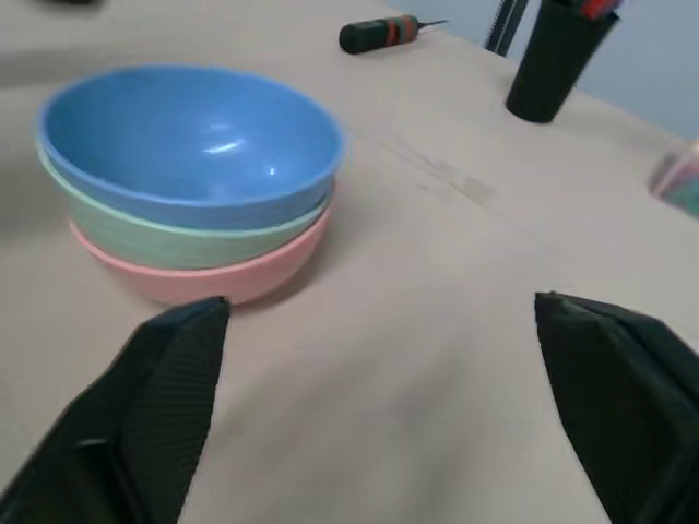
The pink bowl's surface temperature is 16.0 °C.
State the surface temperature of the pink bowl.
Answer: The pink bowl's surface temperature is 16.0 °C.
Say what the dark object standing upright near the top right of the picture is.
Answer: It is a dark cup-shaped holder with some items in it.
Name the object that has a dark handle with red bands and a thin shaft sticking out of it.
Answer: It is a screwdriver.
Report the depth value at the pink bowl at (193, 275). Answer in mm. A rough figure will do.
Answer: 193
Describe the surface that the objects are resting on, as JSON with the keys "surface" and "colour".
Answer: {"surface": "tabletop", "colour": "beige"}
